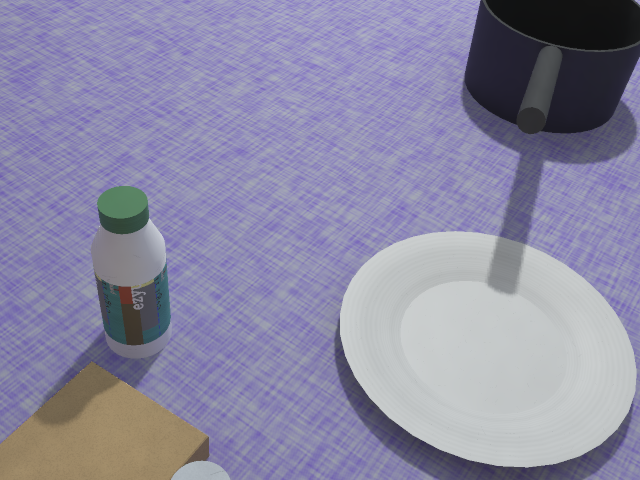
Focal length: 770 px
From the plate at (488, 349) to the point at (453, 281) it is 2.7 inches.
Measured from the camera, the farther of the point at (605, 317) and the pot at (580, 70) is the pot at (580, 70).
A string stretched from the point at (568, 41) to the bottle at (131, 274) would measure 24.2 inches.
